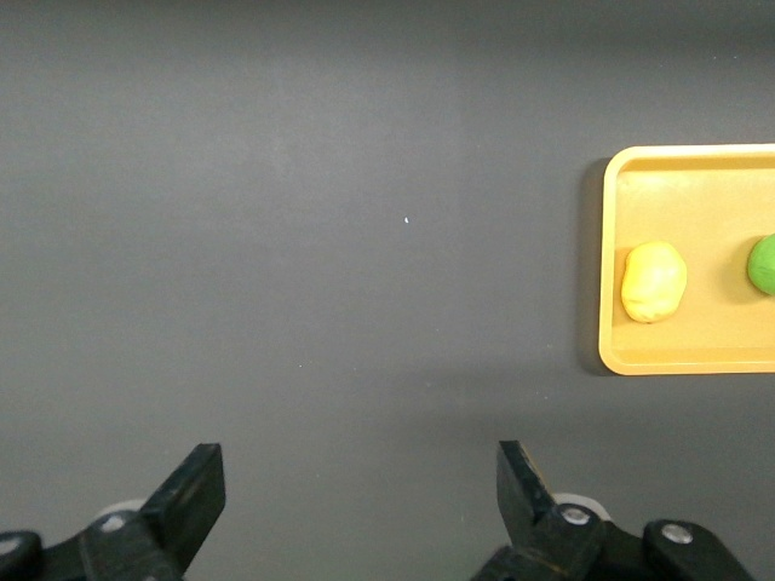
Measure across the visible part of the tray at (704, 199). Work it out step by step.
Actual size ≈ 26.3 cm
Edge pixels: (687, 147), (687, 373)
Size in the image = 373 − 147 = 226 px
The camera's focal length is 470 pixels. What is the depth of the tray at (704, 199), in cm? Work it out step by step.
Distance from the camera = focal length × actual size ÷ size in the image = 470 × 26.3 ÷ 226 = 54.7 cm
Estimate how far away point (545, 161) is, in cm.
54.9
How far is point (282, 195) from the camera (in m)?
0.556
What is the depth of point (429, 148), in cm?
54.9
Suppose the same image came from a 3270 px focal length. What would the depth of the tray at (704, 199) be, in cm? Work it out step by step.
Distance from the camera = focal length × actual size ÷ size in the image = 3270 × 26.3 ÷ 226 = 380.5 cm
